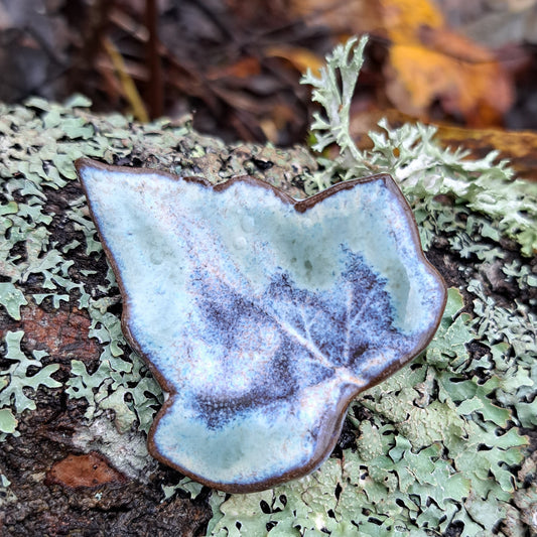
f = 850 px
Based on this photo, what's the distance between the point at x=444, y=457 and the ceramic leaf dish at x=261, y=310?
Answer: The 3D distance between the point at x=444, y=457 and the ceramic leaf dish at x=261, y=310 comes to 1.8 inches.
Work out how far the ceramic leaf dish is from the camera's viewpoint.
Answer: The estimated depth of the ceramic leaf dish from the camera is 6.2 inches.
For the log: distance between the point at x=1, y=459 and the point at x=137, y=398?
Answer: The estimated distance from the point at x=137, y=398 to the point at x=1, y=459 is 1.0 inches.
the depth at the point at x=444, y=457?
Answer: In this image, the depth of the point at x=444, y=457 is roughly 6.5 inches.
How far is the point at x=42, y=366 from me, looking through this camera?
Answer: The point at x=42, y=366 has a depth from the camera of 6.1 inches.
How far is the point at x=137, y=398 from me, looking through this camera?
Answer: The point at x=137, y=398 lies at roughly 6.2 inches from the camera.
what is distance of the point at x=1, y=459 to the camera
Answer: The camera sees the point at x=1, y=459 at a depth of 6.0 inches.
